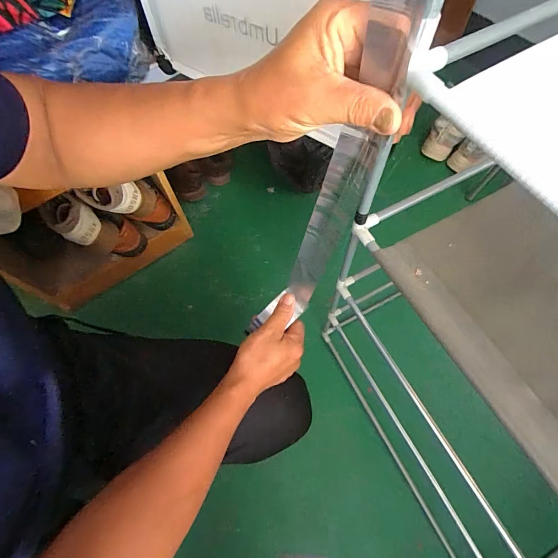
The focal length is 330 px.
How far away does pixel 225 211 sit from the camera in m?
1.029

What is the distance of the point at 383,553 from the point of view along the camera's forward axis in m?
0.657

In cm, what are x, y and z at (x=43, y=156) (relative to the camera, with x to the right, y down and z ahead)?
(-22.4, -11.7, 31.6)

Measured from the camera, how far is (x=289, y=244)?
0.931 metres

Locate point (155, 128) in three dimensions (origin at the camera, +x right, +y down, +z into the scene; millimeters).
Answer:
(-106, -130, 287)

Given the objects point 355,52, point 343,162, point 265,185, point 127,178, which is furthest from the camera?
point 265,185

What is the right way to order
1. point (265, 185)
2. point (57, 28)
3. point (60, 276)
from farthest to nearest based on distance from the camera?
point (265, 185), point (60, 276), point (57, 28)

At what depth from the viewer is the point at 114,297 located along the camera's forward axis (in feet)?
2.975

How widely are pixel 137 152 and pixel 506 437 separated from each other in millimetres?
840

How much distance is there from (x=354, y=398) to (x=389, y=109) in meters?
0.708

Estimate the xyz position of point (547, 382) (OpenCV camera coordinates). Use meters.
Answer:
(0.228, 0.088, 0.281)

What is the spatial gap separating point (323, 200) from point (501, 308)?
197 millimetres

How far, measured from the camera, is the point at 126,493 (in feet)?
0.958

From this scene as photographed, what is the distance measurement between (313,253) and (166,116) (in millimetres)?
195

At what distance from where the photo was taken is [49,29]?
44.1 cm

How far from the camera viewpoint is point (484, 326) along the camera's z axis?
30.2 centimetres

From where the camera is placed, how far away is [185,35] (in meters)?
0.429

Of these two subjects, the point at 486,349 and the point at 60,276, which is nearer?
the point at 486,349

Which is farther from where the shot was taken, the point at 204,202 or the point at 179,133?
the point at 204,202

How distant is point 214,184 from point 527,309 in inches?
35.46

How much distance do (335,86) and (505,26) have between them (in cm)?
10.2

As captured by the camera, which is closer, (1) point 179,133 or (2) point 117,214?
(1) point 179,133

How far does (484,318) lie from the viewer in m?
0.307
